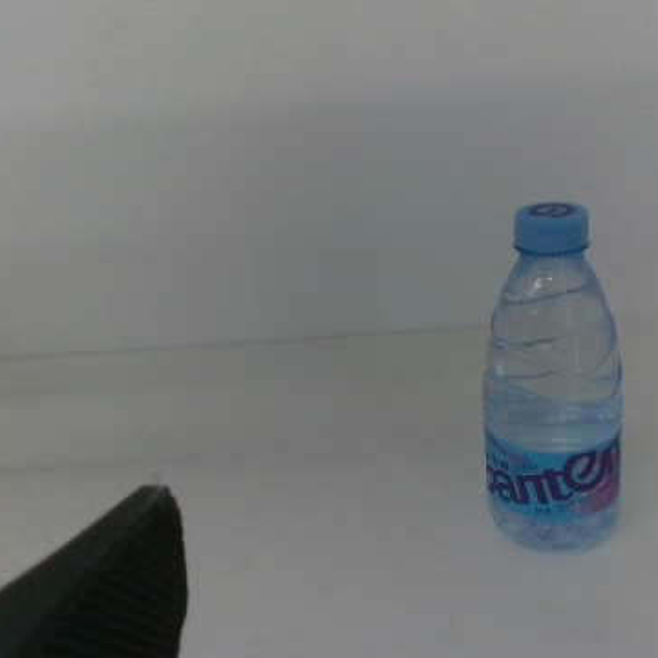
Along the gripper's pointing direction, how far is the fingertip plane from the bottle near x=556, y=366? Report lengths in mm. About 239 mm.
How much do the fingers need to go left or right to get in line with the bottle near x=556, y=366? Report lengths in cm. About 6.6 cm to the right, I think.
